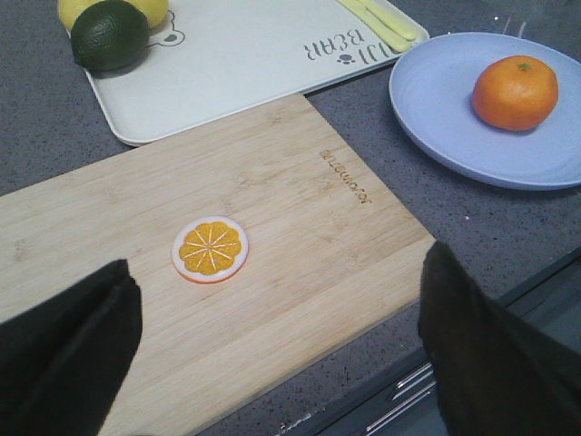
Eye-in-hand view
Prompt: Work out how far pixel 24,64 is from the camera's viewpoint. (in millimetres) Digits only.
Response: 504

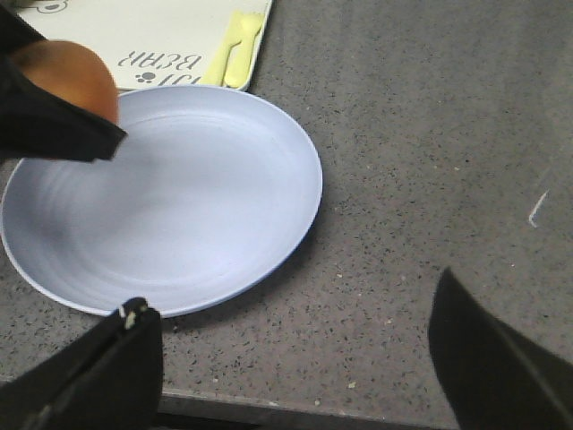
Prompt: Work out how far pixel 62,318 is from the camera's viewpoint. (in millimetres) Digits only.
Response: 288

